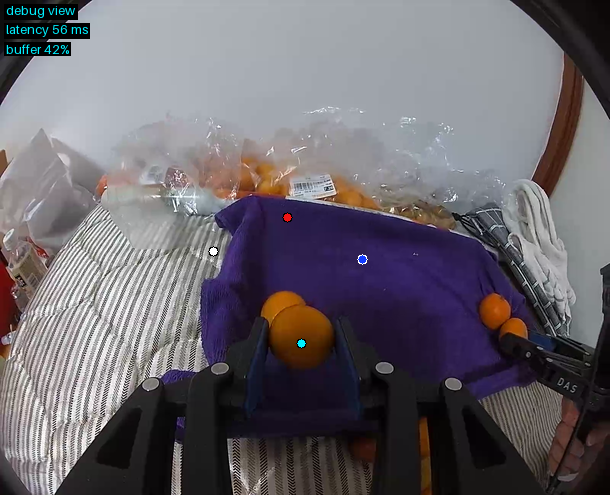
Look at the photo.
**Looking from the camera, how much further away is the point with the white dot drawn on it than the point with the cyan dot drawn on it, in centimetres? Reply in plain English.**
The point with the white dot drawn on it sits deeper in the scene than the point with the cyan dot drawn on it, by 11.1 centimeters.

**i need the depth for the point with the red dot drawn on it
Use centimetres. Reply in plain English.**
The z-distance from the camera to the point with the red dot drawn on it is 23.4 centimeters.

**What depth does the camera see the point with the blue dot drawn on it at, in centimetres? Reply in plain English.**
By my estimate, the point with the blue dot drawn on it is 24.0 centimeters from the camera.

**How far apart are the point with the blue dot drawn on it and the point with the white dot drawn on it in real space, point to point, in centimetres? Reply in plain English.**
Between the point with the blue dot drawn on it and the point with the white dot drawn on it, the distance is 15.1 centimeters.

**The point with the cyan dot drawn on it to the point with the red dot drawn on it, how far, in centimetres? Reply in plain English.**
The actual distance between the point with the cyan dot drawn on it and the point with the red dot drawn on it is close to 15.5 centimeters.

